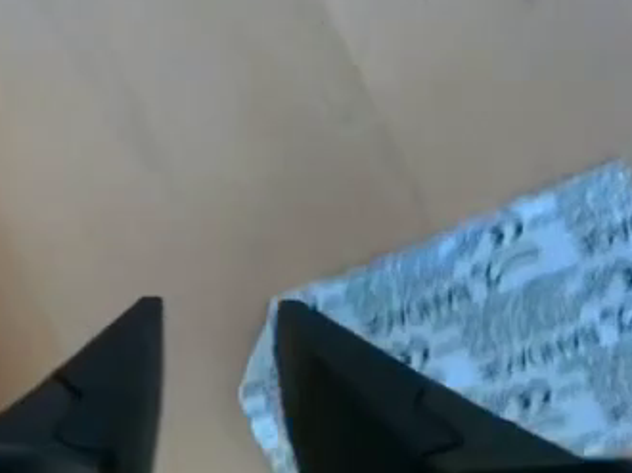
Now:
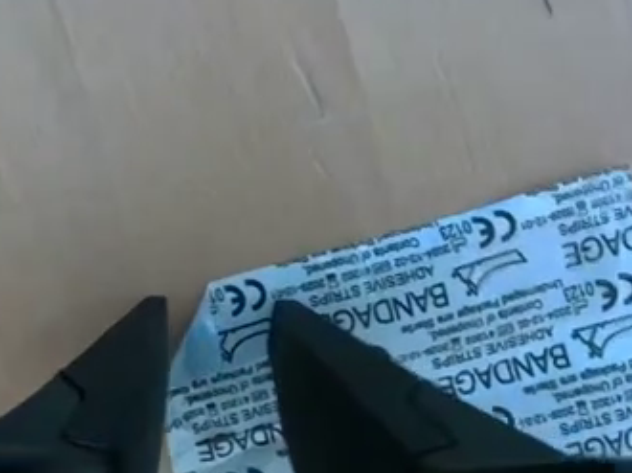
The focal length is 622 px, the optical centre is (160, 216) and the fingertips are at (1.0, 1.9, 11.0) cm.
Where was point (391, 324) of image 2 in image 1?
[423, 321]
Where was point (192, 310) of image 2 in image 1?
[261, 320]
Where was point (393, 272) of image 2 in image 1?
[419, 276]
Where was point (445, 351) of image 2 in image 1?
[478, 340]
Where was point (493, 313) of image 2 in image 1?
[516, 302]
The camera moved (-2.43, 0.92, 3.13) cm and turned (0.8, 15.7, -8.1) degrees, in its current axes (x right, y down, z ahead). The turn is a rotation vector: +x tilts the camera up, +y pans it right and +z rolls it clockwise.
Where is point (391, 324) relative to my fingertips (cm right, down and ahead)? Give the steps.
In image 1: (423, 321)
Lens distortion: small
Corrected for the turn = (423, 321) rotated by (-0.8, -15.7, 8.1) degrees = (223, 345)
Parallax in x = 223 - 391 = -168 px
Pixels from centre = 223 - 160 = 63 px
Depth = (focal length * move right - pixels from centre * move ahead) / parallax = (622 * (-2.43) - 63 * 3.13) / (-168) = (-1511.46 - 197.19) / (-168) = -1708.65 / (-168) = 10.2 cm
Right of the camera = (x - centre x) * depth / focal length = (391 - 160) * 10.2 / 622 = 3.8 cm
Down from the camera = (y - centre y) * depth / focal length = (324 - 216) * 10.2 / 622 = 1.8 cm
Offset = (right, down, depth) - fingertips = (3.8, 1.8, 10.2) - (1.0, 1.9, 11.0) = (2.8, -0.1, -0.8) cm
Between the fingers? maybe
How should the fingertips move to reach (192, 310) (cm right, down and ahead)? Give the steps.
In image 1: (261, 320)
Lens distortion: small
Corrected for the turn = (261, 320) rotated by (-0.8, -15.7, 8.1) degrees = (74, 330)
Parallax in x = 74 - 192 = -118 px
Pixels from centre = 74 - 160 = -86 px
Depth = (focal length * move right - pixels from centre * move ahead) / parallax = (622 * (-2.43) - (-86) * 3.13) / (-118) = (-1511.46 - (-269.18)) / (-118) = -1242.28 / (-118) = 10.5 cm
Right of the camera = (x - centre x) * depth / focal length = (192 - 160) * 10.5 / 622 = 0.5 cm
Down from the camera = (y - centre y) * depth / focal length = (310 - 216) * 10.5 / 622 = 1.6 cm
Offset = (right, down, depth) - fingertips = (0.5, 1.6, 10.5) - (1.0, 1.9, 11.0) = (-0.5, -0.3, -0.5) cm
Between the fingers? yes
